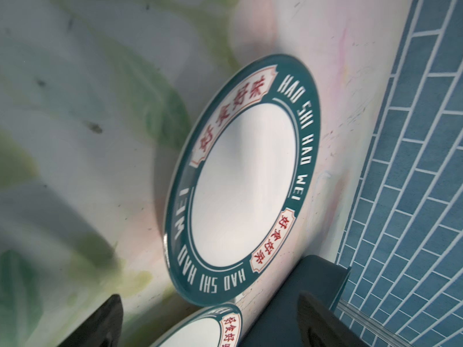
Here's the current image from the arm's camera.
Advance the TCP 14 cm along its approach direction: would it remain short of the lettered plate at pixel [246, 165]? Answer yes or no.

No.

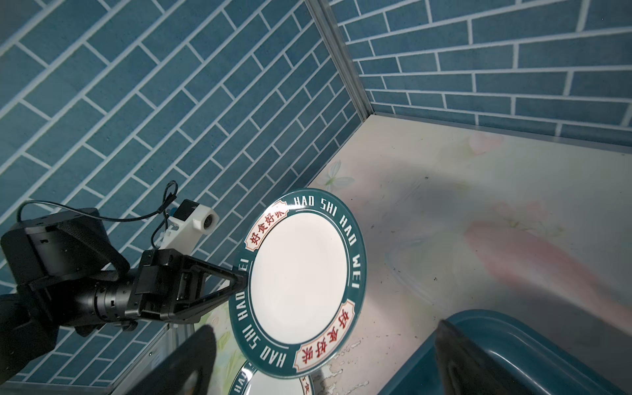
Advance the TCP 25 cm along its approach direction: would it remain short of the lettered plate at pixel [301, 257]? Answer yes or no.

No.

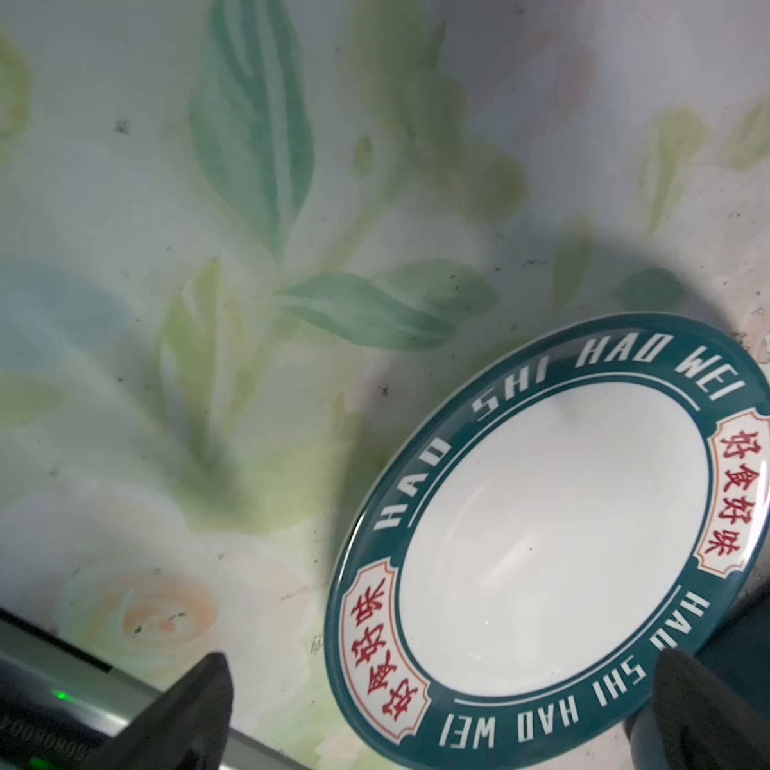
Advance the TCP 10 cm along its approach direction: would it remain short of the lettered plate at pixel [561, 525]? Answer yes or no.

No.

